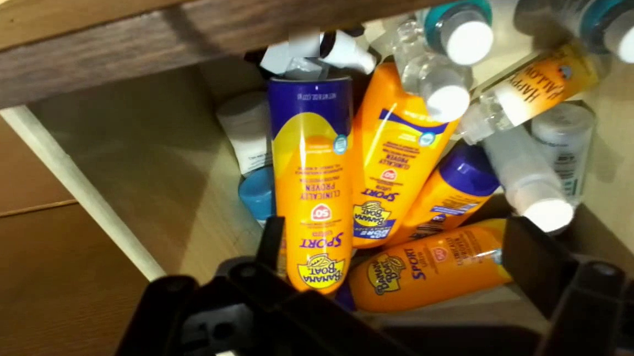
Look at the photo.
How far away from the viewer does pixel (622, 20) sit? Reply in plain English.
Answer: Pixel (622, 20) sits 206 millimetres from the camera.
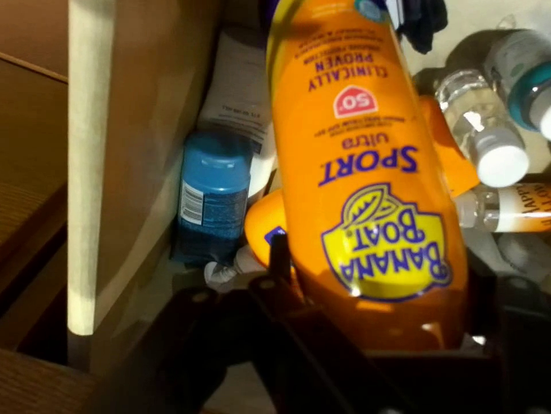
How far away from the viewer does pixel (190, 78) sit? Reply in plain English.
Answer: Pixel (190, 78) sits 232 millimetres from the camera.
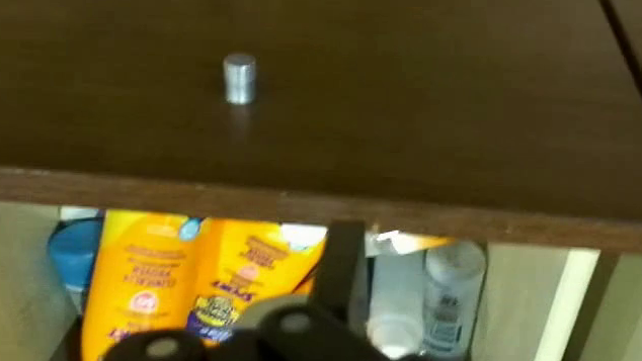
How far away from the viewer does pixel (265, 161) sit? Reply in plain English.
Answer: Pixel (265, 161) sits 274 millimetres from the camera.
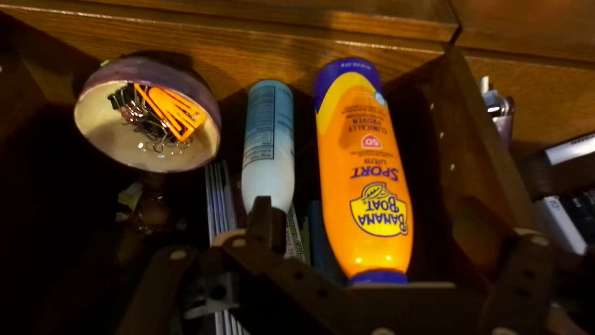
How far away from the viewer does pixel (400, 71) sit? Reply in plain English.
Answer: Pixel (400, 71) sits 289 millimetres from the camera.
